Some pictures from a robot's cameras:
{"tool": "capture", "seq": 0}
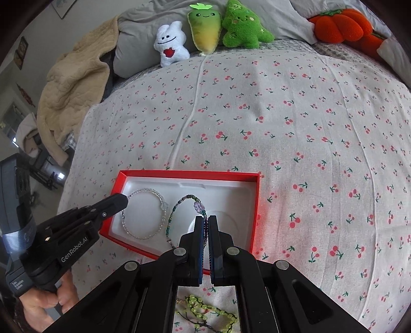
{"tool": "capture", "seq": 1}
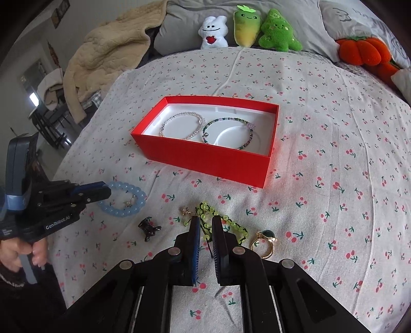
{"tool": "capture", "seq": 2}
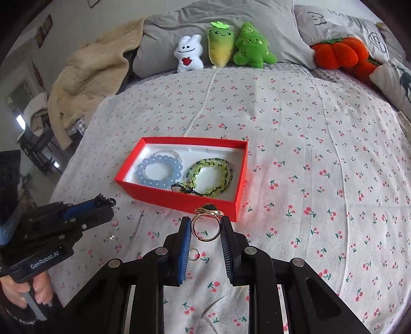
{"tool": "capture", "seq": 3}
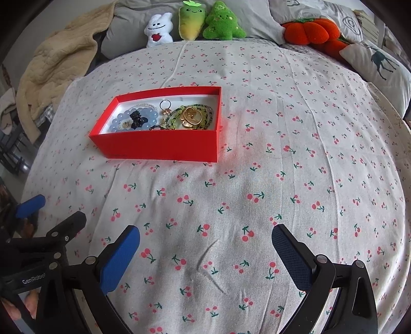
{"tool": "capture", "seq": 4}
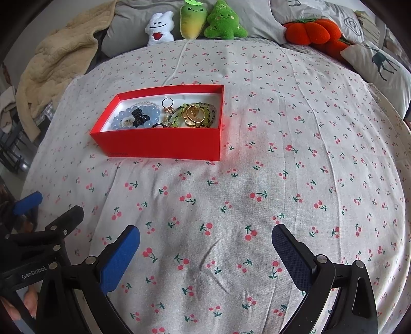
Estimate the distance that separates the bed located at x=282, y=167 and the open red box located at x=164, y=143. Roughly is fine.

6 inches.

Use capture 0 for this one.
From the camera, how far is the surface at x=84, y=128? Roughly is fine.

20 inches.

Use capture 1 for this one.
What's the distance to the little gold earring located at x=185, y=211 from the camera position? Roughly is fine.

7 inches.

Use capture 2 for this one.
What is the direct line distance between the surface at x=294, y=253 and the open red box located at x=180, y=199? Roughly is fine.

6 inches.

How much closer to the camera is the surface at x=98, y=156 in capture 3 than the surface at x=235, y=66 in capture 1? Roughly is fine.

4 inches.

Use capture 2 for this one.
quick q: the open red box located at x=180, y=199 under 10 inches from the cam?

Yes.

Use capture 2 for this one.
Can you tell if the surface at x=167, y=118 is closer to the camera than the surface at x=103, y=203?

No.

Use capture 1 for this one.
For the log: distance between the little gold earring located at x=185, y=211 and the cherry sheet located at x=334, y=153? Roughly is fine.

9 inches.

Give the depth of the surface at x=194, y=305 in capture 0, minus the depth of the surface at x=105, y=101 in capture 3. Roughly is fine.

-6 inches.

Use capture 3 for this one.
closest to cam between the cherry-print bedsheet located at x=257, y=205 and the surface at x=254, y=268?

The surface at x=254, y=268.

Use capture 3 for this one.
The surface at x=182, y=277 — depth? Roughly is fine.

5 inches.

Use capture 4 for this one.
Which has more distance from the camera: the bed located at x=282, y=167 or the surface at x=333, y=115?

The surface at x=333, y=115.

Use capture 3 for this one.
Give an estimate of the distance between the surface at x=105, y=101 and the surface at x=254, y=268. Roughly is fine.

18 inches.

